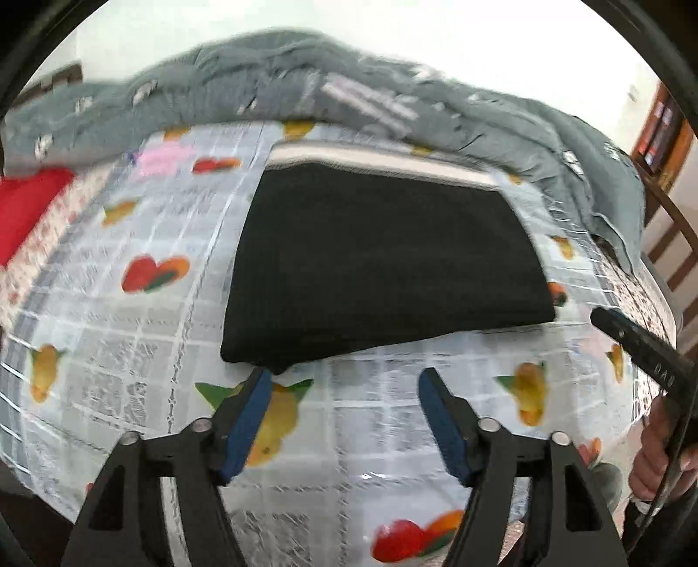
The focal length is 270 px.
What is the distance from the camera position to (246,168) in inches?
13.71

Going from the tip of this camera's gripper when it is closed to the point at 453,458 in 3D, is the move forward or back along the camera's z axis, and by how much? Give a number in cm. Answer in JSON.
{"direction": "back", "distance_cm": 6.1}

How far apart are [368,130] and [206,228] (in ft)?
1.152

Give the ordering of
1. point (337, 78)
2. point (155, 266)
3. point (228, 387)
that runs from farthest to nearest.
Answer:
point (337, 78)
point (155, 266)
point (228, 387)

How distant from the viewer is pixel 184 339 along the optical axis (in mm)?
184

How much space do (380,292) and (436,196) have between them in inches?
6.31

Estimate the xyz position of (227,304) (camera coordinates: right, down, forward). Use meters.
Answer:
(-0.098, 0.002, 0.209)

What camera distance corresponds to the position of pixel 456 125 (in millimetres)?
396

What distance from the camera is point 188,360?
0.175 m

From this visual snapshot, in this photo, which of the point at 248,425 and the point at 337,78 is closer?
the point at 248,425

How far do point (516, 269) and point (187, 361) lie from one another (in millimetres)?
312

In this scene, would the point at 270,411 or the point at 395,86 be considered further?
the point at 395,86

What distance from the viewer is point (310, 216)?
9.37 inches

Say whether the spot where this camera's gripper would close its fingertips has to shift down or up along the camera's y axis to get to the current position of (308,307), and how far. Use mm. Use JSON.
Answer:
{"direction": "up", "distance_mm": 31}

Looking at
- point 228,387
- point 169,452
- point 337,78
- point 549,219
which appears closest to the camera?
point 169,452

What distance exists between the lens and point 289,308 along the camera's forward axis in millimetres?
183

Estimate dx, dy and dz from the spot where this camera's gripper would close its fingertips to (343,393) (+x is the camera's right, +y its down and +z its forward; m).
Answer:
(-0.001, 0.030, 0.053)

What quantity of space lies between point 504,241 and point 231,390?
30.0 cm

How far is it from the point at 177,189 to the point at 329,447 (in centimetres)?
36.4

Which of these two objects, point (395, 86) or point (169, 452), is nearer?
point (169, 452)

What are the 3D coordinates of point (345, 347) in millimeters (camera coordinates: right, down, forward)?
(1, 33, 194)

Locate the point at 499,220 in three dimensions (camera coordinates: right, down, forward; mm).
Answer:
(185, -98, 273)

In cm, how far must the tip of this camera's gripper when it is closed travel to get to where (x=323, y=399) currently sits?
6.0

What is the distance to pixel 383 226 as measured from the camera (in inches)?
9.42

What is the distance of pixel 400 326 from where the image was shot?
19.5 cm

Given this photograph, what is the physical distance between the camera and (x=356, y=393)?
0.185m

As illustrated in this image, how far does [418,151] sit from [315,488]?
53.6 cm
